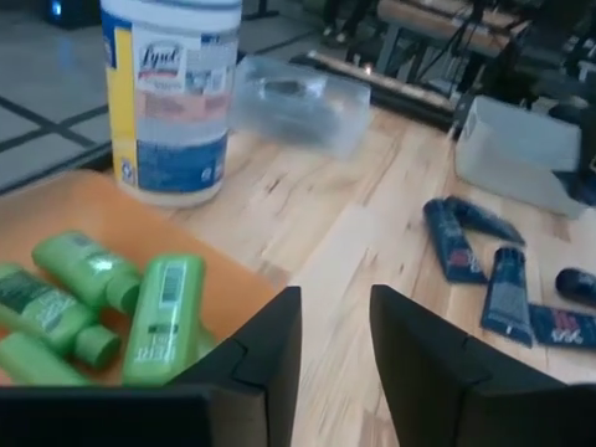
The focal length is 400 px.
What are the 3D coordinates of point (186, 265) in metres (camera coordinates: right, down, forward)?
(-0.069, 0.026, 0.251)

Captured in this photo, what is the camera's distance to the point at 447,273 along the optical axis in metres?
0.390

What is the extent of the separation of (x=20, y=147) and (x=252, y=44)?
2581 millimetres

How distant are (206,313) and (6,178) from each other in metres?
1.897

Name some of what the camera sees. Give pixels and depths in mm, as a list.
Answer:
- green bottles (91, 304): 255 mm

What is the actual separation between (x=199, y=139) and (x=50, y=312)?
0.178 meters

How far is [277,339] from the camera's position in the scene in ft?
0.239

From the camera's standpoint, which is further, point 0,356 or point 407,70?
point 407,70

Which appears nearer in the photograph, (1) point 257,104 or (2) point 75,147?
(1) point 257,104

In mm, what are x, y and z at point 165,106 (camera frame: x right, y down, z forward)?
(-105, -93, 321)

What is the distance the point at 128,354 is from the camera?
0.719ft

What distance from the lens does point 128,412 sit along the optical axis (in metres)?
0.035

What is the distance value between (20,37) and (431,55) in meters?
2.983

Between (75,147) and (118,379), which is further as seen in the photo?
(75,147)

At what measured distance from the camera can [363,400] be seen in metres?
0.272

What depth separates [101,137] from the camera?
2.155 meters

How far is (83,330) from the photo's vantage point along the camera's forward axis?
242 millimetres

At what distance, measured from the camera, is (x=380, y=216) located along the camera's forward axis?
0.451m
